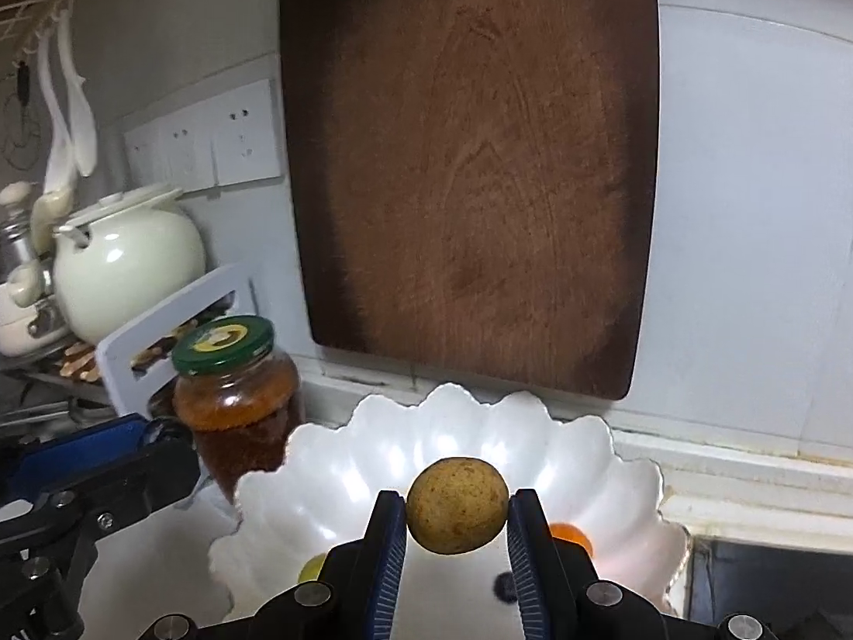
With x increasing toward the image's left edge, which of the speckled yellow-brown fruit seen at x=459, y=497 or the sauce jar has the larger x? the sauce jar
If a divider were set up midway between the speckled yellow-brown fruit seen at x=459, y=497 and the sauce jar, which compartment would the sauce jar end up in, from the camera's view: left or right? left
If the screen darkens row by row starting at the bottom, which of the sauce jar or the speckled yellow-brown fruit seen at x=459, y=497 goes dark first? the speckled yellow-brown fruit
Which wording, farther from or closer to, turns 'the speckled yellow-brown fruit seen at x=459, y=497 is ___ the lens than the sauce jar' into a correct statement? closer to
